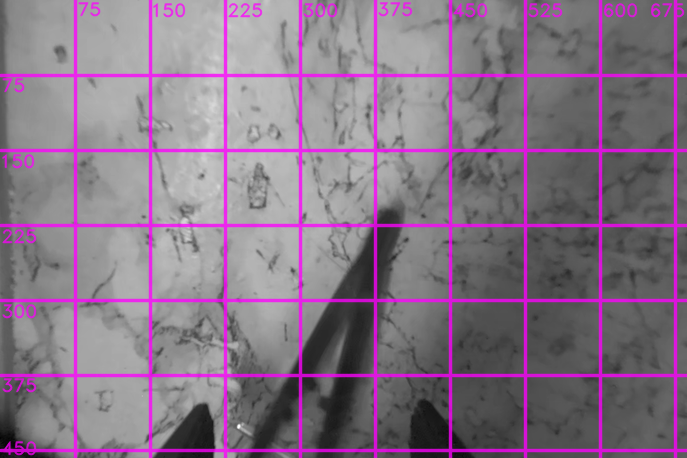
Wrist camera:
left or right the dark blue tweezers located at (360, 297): right
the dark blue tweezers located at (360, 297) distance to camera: 9.4 centimeters
